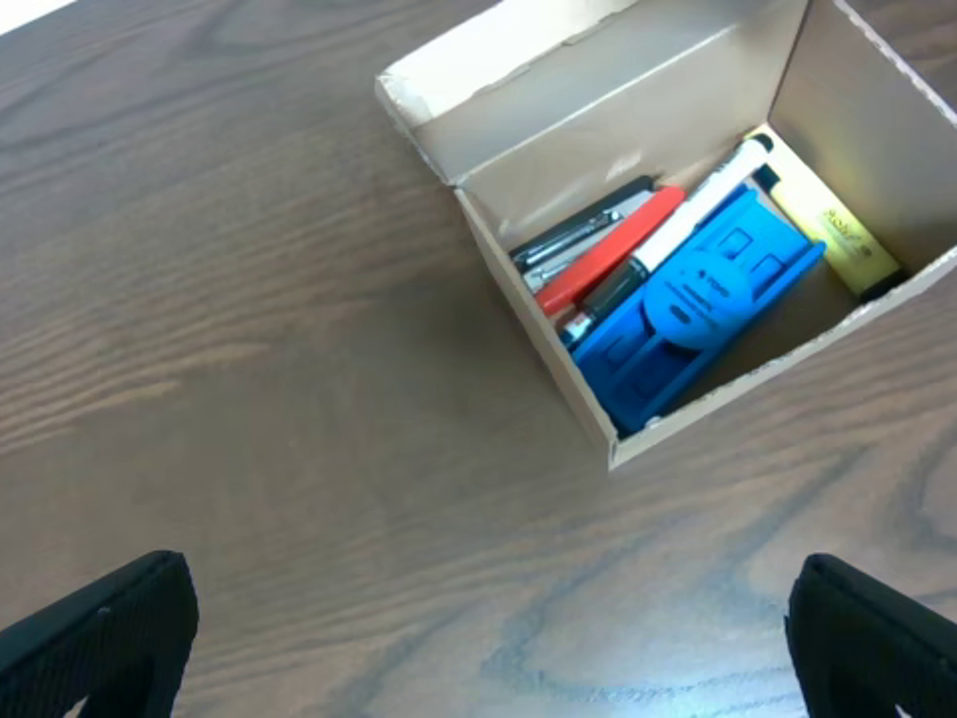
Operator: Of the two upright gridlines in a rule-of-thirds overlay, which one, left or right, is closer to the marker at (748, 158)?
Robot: right
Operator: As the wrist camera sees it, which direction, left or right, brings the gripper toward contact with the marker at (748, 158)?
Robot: right
